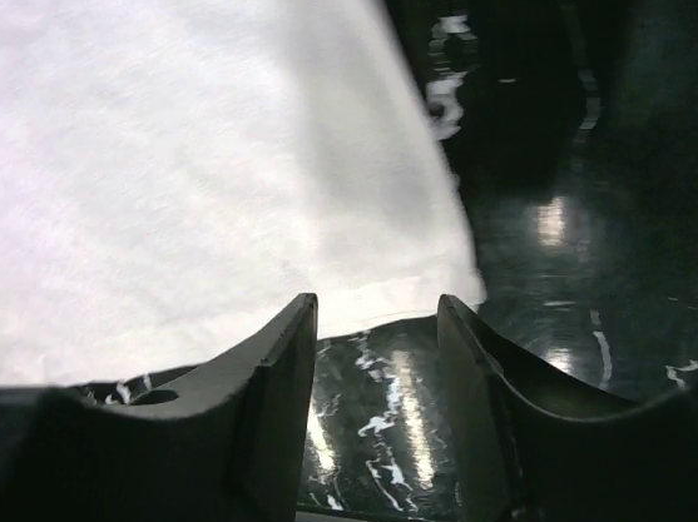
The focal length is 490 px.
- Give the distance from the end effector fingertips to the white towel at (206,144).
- roughly 10.1 cm
